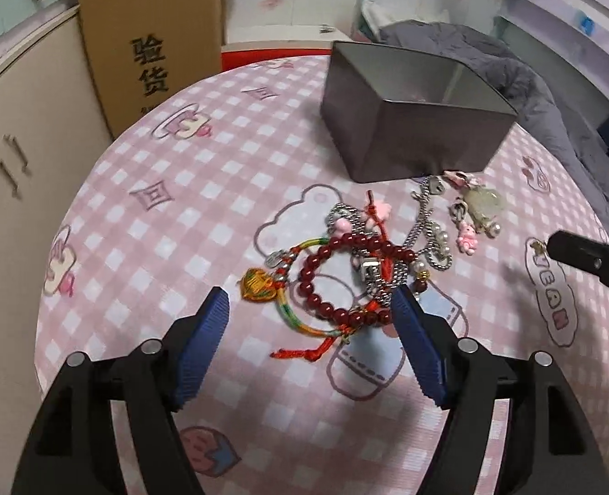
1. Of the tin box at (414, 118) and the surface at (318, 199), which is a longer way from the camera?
the surface at (318, 199)
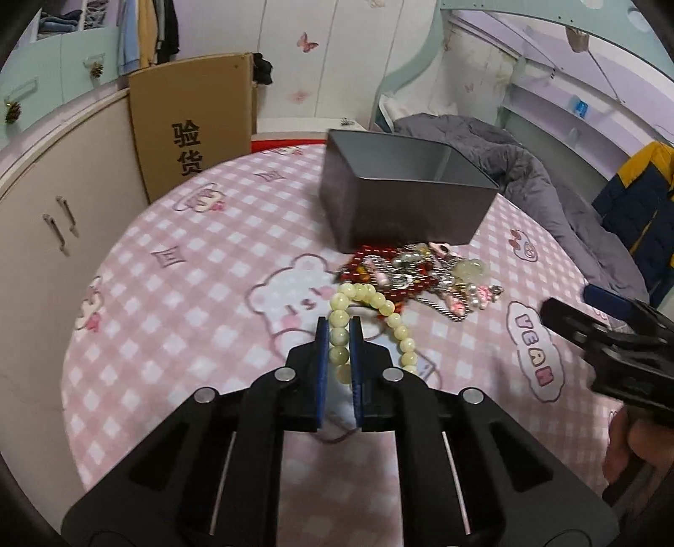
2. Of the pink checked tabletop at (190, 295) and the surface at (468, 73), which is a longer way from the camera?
the surface at (468, 73)
